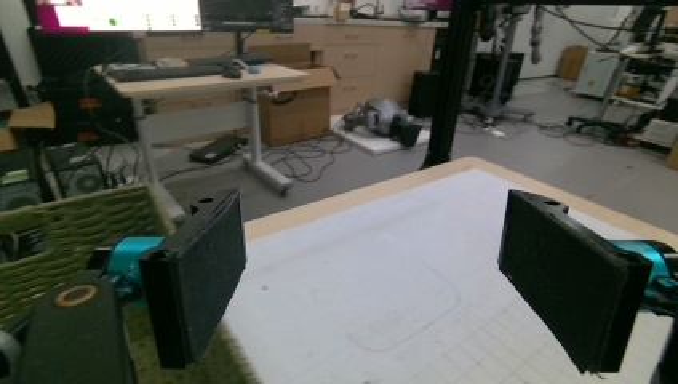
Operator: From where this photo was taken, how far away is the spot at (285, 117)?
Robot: approximately 98.1 inches
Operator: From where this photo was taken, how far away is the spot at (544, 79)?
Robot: approximately 212.0 inches
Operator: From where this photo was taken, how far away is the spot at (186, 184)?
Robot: approximately 77.9 inches
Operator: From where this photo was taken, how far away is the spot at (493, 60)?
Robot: approximately 147.8 inches
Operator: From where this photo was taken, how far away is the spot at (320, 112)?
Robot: approximately 104.8 inches
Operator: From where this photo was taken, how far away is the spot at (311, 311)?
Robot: approximately 14.5 inches
